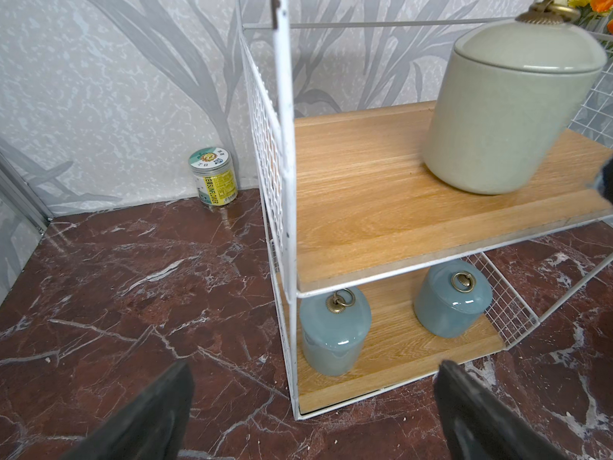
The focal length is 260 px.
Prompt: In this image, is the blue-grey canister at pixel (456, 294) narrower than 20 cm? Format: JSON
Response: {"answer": true}

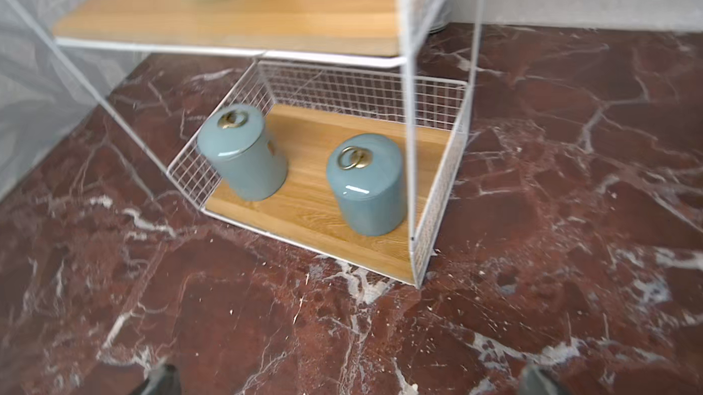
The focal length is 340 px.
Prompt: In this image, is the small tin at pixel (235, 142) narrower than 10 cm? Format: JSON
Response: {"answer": true}

